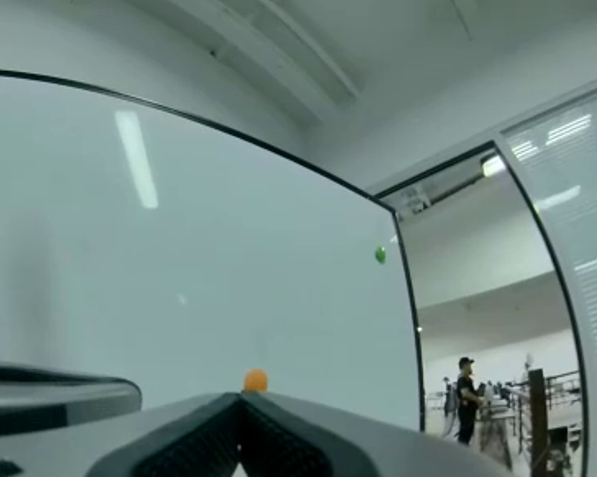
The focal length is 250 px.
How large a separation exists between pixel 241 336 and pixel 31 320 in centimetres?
23.4

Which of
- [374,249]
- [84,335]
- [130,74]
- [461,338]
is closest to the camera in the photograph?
[84,335]

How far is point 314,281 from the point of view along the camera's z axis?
384mm

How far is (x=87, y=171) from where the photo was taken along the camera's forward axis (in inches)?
9.63

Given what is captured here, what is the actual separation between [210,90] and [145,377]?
176.6 centimetres

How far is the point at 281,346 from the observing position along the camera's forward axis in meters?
0.301

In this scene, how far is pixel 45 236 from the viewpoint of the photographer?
0.184m

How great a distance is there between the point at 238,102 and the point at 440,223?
8.696 ft

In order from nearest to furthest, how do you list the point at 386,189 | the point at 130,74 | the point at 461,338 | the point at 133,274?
the point at 133,274, the point at 130,74, the point at 386,189, the point at 461,338

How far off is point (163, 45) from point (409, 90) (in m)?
1.702

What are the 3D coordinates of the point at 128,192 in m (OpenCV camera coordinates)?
(-0.213, -0.065, 0.268)

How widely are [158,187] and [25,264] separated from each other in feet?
0.626

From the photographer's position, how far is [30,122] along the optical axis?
214 millimetres

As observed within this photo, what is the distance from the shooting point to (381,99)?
5.935 feet

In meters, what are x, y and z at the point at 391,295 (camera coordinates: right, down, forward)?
(0.188, 0.111, 0.491)

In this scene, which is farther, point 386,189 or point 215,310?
point 386,189

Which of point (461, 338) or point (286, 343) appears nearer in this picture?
point (286, 343)

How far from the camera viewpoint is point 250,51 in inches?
61.22

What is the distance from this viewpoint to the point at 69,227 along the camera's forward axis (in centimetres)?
20.6

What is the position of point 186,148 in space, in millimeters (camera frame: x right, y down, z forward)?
(-172, -147, 356)

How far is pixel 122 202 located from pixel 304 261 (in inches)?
10.82

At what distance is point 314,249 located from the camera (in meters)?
0.415
